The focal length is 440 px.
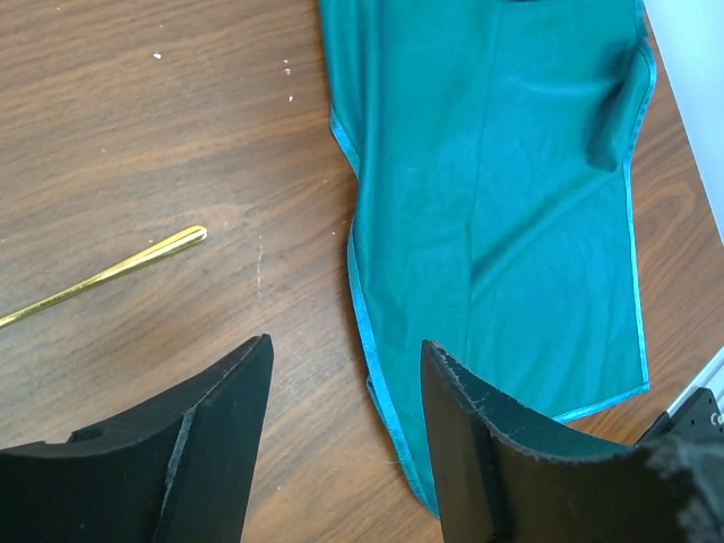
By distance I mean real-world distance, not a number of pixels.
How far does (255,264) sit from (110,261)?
84mm

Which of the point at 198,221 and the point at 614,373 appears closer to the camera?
the point at 198,221

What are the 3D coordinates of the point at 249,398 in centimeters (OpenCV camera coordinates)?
(-3.2, 3.3, 11.9)

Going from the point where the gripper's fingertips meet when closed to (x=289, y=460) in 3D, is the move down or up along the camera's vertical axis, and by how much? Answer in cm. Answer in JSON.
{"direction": "down", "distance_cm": 10.1}

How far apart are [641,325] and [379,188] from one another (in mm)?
335

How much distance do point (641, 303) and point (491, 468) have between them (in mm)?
487

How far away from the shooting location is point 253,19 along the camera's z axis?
0.297 meters

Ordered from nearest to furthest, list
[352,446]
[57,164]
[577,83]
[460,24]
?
1. [57,164]
2. [352,446]
3. [460,24]
4. [577,83]

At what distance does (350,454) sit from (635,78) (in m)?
0.446

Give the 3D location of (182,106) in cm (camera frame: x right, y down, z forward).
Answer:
(-11.7, -10.6, 27.5)

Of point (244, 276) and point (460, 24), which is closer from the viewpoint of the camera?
point (244, 276)

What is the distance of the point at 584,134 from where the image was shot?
43.7cm

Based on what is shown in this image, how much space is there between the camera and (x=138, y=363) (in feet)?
0.849

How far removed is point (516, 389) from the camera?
385mm

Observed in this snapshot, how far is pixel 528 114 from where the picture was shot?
40.6 cm

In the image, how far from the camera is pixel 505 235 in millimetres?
386

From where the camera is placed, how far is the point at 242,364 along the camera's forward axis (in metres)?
0.113

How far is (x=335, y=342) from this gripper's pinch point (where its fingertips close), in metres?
0.168

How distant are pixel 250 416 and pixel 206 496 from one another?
3.3 centimetres

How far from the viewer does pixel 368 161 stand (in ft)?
1.062

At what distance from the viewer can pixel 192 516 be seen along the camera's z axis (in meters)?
0.081

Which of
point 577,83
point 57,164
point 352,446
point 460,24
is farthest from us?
point 577,83

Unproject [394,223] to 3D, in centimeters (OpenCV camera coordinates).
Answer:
(1.9, -3.9, 33.1)

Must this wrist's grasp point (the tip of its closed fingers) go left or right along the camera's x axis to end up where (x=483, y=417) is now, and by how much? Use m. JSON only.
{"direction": "right", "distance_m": 0.029}

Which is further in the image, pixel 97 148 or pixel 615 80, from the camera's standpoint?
pixel 615 80

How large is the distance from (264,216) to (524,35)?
30.4cm

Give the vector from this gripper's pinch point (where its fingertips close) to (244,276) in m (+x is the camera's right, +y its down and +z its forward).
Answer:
(-0.073, -0.023, 0.140)
